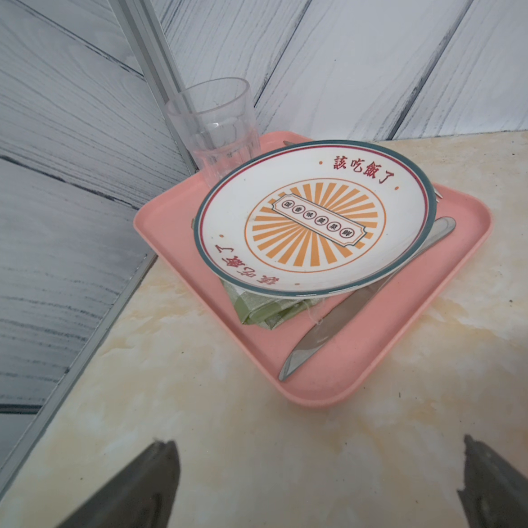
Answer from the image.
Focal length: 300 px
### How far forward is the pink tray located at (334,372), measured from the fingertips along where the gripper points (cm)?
8.0 cm.

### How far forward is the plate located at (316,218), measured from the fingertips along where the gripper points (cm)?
18.7 cm.

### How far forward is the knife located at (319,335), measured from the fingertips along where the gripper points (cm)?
10.1 cm.

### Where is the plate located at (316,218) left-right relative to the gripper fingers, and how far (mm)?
11 mm to the right.

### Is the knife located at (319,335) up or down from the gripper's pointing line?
Down.

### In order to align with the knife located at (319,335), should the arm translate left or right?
Right.

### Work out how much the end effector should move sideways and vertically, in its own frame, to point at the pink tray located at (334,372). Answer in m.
0.019 m to the right and 0.050 m down.

